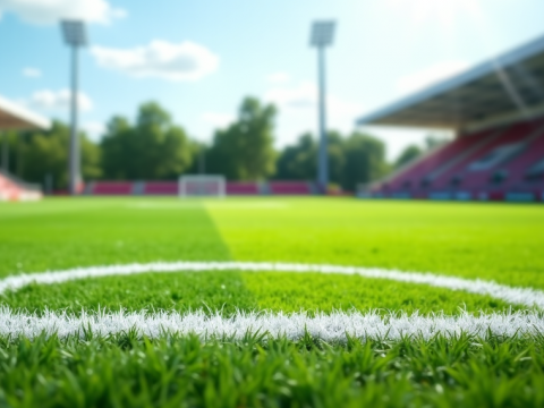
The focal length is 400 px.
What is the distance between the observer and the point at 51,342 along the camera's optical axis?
119cm

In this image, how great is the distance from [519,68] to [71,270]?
80.7ft

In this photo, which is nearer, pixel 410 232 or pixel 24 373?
pixel 24 373

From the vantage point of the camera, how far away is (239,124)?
2107 inches

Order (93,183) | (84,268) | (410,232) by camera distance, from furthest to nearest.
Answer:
(93,183) → (410,232) → (84,268)

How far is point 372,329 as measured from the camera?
5.48 ft

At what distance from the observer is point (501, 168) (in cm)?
2859

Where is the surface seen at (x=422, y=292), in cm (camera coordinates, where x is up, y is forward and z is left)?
(-52, 256, -86)

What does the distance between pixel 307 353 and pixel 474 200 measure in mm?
28101

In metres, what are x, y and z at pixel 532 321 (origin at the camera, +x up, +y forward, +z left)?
(-0.50, 1.96, -1.10)

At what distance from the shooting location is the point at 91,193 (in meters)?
43.2

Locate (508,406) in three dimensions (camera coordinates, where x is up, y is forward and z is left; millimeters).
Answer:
(-481, 1078, -550)

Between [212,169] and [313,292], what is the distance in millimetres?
54019

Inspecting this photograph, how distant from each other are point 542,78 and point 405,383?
28040mm

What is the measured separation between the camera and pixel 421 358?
1357 millimetres

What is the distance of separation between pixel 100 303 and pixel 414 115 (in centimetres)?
3348

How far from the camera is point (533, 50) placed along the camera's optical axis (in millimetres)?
19757

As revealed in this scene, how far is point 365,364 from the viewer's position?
124 cm

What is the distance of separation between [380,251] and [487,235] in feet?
8.96

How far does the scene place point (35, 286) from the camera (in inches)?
92.7

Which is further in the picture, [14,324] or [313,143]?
[313,143]

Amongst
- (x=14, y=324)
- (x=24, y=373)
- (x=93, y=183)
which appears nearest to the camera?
(x=24, y=373)

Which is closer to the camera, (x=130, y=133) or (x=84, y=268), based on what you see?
(x=84, y=268)
